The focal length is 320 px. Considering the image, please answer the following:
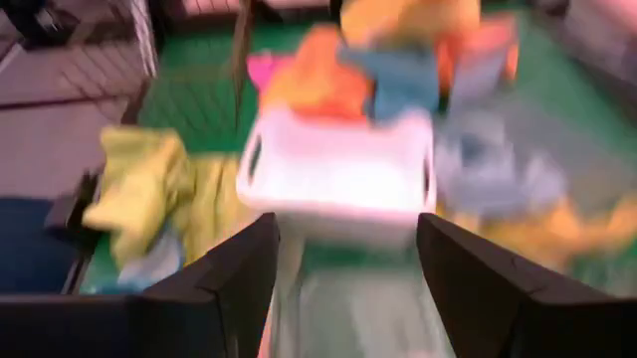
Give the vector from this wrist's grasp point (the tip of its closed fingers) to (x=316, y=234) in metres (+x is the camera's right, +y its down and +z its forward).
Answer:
(-0.015, 0.041, 0.253)

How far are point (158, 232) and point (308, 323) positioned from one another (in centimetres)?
18.8

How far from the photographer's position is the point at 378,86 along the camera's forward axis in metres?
0.46

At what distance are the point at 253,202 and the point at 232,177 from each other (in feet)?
0.30

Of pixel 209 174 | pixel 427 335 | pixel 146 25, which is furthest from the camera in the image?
pixel 146 25

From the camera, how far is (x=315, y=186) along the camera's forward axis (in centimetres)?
41.1

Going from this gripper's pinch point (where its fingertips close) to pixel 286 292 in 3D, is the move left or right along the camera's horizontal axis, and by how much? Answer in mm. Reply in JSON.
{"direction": "left", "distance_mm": 46}

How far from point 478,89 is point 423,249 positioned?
44.6cm

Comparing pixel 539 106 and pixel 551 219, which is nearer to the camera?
pixel 551 219

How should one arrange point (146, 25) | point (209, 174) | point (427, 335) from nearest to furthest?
1. point (427, 335)
2. point (209, 174)
3. point (146, 25)

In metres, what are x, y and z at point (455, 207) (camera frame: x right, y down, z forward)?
(0.129, 0.026, 0.308)

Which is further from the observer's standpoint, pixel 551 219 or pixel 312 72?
pixel 312 72

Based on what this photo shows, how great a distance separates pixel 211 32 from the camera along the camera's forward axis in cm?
66.0

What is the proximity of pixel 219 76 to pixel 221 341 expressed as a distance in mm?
572

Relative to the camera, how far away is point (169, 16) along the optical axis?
0.64 metres

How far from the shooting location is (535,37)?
0.59 metres

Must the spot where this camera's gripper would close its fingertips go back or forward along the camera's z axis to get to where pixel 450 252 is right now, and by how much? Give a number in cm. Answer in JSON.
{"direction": "back", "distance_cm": 2.5}

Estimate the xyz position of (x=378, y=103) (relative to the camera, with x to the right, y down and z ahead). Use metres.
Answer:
(0.081, -0.106, 0.450)

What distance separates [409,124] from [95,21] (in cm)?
71.6

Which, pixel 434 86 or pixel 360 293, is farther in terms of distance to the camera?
pixel 434 86

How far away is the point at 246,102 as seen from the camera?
52.2 cm

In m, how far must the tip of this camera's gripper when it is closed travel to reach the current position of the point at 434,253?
0.03

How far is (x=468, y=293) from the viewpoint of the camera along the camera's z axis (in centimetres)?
7.7

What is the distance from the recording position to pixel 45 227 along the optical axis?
345 millimetres

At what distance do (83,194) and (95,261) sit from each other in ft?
0.26

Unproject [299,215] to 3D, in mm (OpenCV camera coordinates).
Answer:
(-21, 35, 326)

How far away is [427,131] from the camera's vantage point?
366 mm
